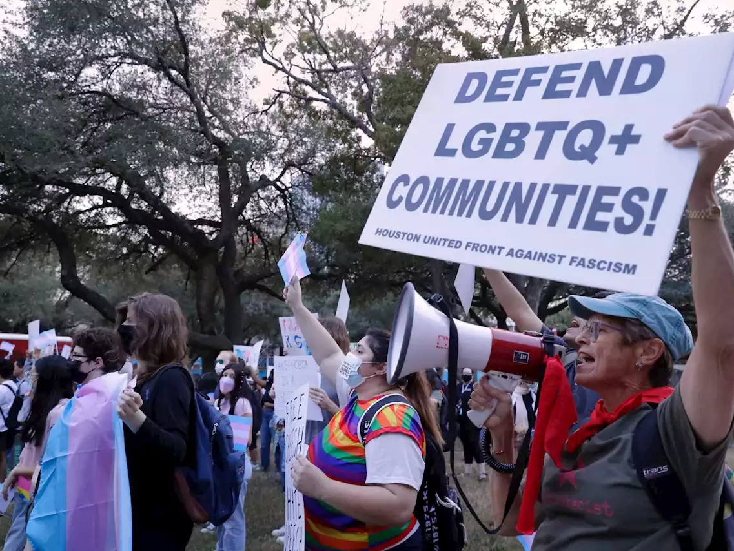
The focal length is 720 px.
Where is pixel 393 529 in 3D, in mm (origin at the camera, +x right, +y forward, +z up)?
(91, 2469, -873)

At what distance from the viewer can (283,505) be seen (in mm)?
7925

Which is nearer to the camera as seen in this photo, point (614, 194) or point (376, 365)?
point (614, 194)

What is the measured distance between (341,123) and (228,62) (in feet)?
11.2

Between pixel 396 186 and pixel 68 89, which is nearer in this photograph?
pixel 396 186

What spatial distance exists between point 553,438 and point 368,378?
101 centimetres

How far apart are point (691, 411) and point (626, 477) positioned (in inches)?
10.0

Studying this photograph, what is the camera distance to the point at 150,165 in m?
16.9

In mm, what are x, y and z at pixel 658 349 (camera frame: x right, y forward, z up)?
(767, 1887, -195)

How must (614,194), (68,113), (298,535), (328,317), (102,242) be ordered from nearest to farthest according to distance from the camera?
(614,194) < (298,535) < (328,317) < (68,113) < (102,242)

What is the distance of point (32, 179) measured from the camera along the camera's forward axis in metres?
16.5

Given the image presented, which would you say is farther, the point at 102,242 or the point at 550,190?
the point at 102,242

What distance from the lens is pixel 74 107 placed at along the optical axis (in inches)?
666

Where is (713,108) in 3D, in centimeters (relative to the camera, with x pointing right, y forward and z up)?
(66, 137, 32)

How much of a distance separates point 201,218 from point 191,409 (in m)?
18.8

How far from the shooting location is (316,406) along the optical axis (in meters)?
4.43

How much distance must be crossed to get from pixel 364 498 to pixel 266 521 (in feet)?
17.6

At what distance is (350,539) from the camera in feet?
8.07

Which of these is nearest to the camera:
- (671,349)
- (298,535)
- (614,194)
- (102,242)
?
(614,194)

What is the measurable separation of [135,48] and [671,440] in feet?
61.2

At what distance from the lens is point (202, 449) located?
9.48 ft

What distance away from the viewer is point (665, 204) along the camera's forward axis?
4.48 feet

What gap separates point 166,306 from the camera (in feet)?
10.1
